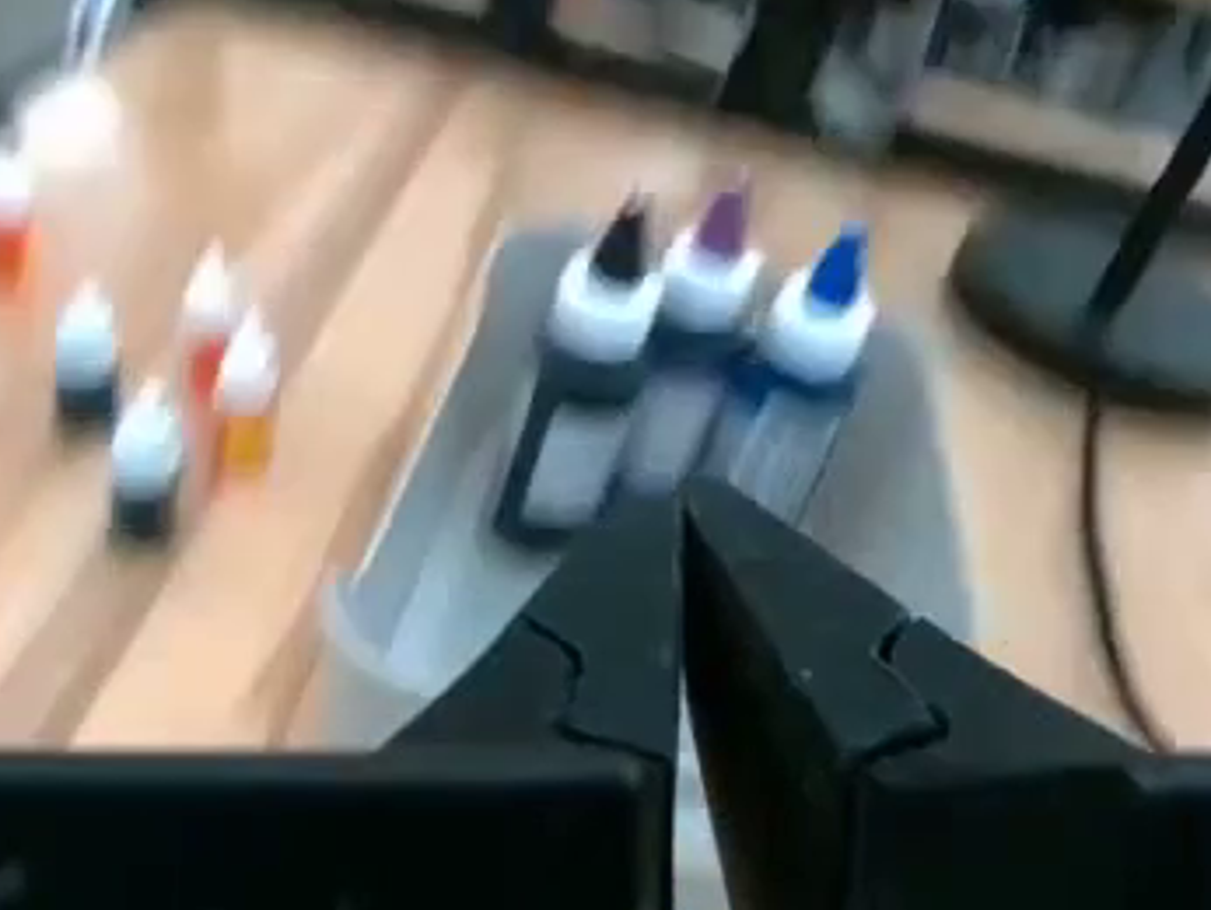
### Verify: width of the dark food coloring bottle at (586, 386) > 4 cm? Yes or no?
no

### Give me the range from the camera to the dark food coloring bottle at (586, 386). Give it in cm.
30.9

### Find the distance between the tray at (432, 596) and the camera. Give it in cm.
32.6

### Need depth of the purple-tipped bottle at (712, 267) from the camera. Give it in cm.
32.3

